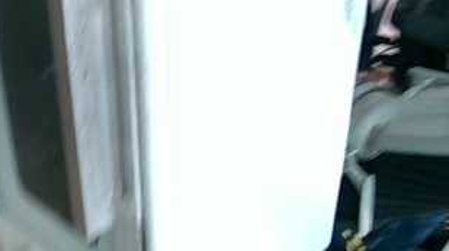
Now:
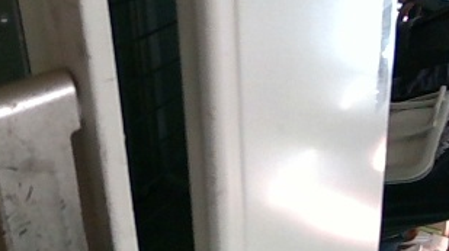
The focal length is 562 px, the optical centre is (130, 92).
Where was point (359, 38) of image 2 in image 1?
out of view
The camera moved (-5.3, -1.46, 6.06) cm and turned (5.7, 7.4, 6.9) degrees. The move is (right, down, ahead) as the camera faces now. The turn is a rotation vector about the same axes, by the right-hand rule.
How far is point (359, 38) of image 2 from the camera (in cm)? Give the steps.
Match in image 1: out of view, so can't triangulate
Depth by eye ~ 26.0 cm
